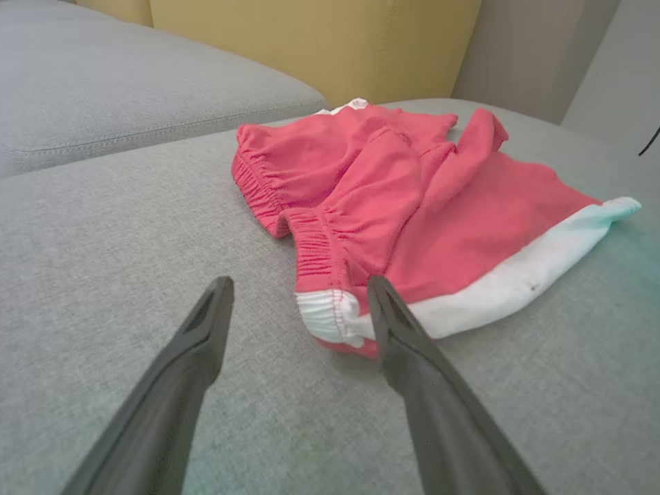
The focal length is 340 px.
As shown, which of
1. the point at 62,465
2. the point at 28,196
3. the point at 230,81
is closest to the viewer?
the point at 62,465

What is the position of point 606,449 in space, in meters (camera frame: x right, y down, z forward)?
(0.112, 0.082, 0.137)

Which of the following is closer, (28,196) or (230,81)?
(28,196)

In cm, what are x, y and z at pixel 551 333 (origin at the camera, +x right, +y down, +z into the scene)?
(11.1, 4.3, 17.4)

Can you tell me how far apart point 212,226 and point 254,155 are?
52 mm

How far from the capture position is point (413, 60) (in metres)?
0.67

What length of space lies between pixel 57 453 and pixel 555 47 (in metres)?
0.93

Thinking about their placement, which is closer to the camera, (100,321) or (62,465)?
(62,465)

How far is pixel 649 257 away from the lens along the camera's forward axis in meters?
0.25

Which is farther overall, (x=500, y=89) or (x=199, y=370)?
(x=500, y=89)

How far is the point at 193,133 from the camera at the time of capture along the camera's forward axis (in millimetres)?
483

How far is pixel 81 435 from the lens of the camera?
0.10 metres

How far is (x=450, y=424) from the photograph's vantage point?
6.3 cm

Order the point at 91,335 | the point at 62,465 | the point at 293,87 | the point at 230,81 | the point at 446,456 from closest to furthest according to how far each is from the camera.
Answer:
the point at 446,456
the point at 62,465
the point at 91,335
the point at 230,81
the point at 293,87

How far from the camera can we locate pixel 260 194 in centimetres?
20.0

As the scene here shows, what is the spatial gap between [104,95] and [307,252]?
0.49m

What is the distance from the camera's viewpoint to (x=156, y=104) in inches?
18.41

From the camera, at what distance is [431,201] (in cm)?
19.0

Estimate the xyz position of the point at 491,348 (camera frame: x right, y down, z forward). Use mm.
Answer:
(74, 47, 159)

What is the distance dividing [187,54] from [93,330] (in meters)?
0.74

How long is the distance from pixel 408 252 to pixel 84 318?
0.492 ft

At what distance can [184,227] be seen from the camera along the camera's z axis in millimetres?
193

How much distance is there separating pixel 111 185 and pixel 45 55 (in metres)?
0.61
